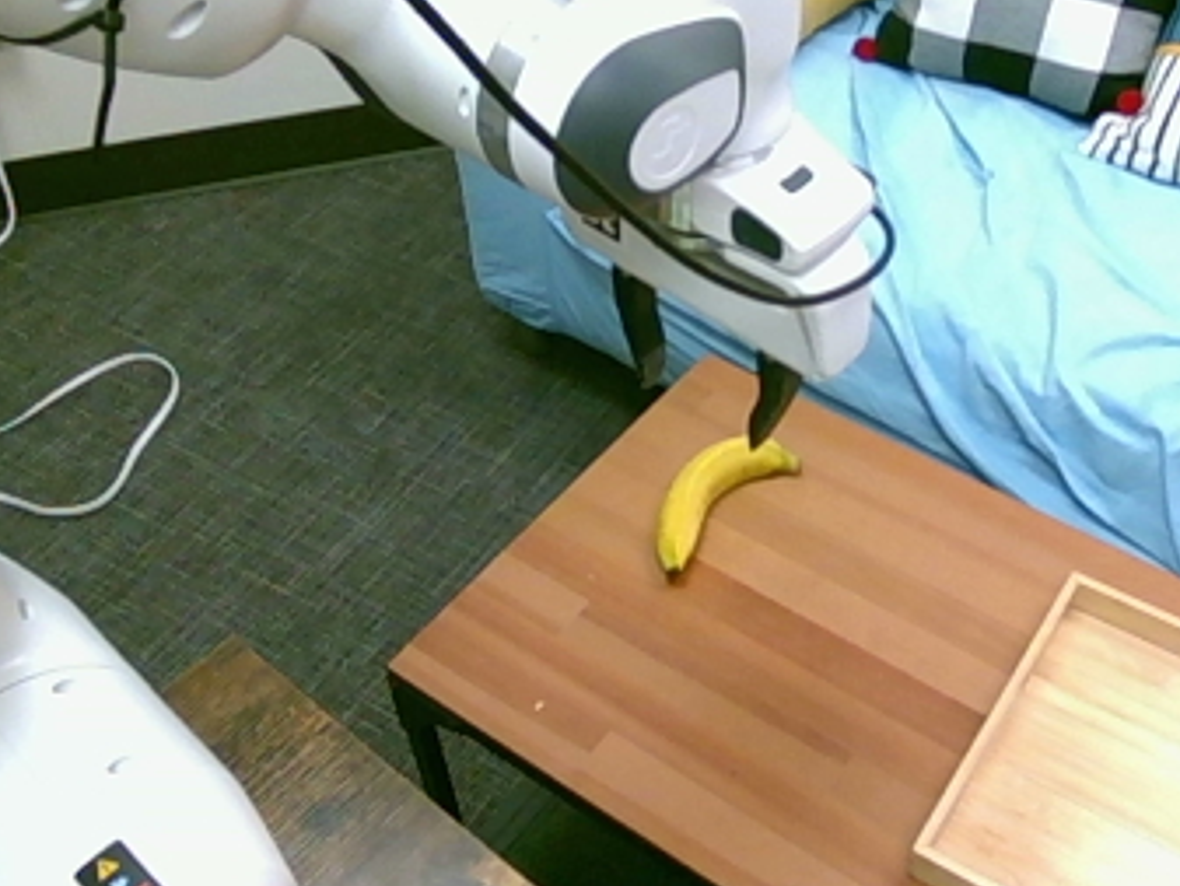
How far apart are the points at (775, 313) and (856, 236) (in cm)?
6.2
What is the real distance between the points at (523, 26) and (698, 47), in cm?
7.7
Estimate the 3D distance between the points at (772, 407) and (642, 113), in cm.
27.5
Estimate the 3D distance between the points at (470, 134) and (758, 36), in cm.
14.1
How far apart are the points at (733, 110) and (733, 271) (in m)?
0.144
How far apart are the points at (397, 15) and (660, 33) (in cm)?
12.0
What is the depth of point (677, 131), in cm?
61.5
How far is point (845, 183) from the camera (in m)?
0.725
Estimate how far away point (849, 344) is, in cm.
76.1
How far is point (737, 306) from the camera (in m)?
0.786
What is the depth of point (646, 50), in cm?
59.7
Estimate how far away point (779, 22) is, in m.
0.660
